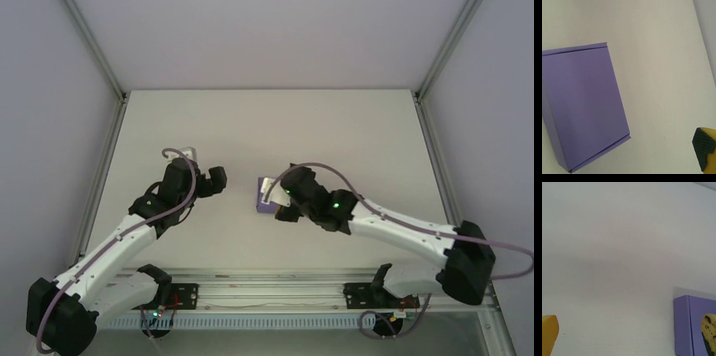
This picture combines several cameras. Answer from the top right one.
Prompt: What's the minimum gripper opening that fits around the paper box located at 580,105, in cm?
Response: I'd say 11.1 centimetres.

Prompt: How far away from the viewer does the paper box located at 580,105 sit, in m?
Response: About 0.200 metres.

